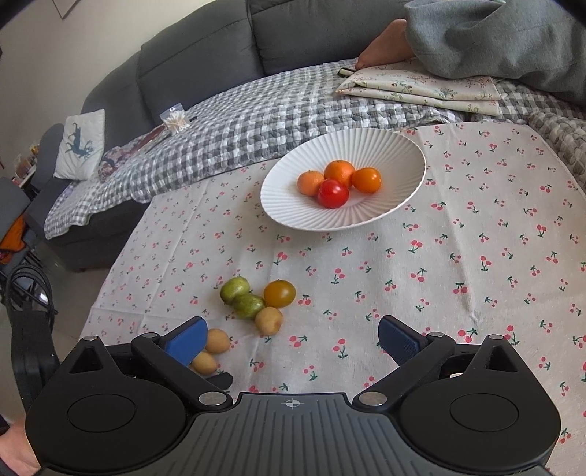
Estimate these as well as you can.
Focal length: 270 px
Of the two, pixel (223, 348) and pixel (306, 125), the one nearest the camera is pixel (223, 348).
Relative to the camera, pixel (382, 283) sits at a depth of 9.9 inches.
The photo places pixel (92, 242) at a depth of 34.8 inches.
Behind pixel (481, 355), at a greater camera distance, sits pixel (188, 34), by 28.1 inches.
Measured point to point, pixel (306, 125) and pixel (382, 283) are 13.0 inches apart.
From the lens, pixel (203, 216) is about 17.9 inches away.
